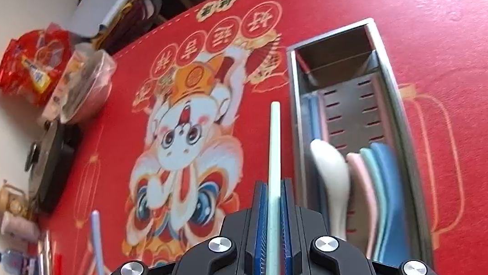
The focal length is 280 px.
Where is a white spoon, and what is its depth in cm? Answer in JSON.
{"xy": [331, 165], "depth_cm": 22.6}
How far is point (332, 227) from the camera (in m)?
0.212
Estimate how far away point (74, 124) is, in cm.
58.2
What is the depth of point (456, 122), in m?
0.212
